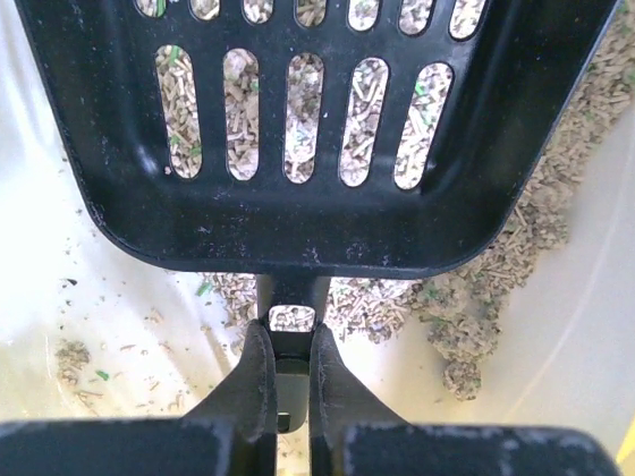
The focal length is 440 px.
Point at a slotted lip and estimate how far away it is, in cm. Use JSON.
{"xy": [374, 229], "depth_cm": 11.8}
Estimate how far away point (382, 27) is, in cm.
9.3
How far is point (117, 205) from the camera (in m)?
0.11
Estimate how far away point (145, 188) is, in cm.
11.2
